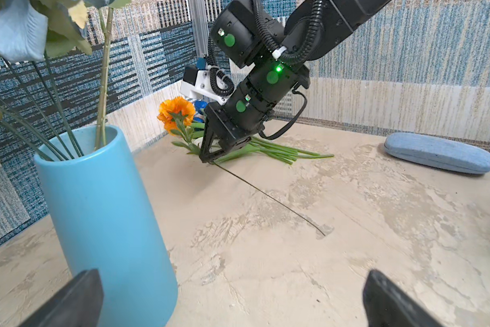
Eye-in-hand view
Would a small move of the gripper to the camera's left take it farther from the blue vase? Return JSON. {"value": "no"}
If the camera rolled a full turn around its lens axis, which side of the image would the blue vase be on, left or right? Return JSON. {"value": "left"}
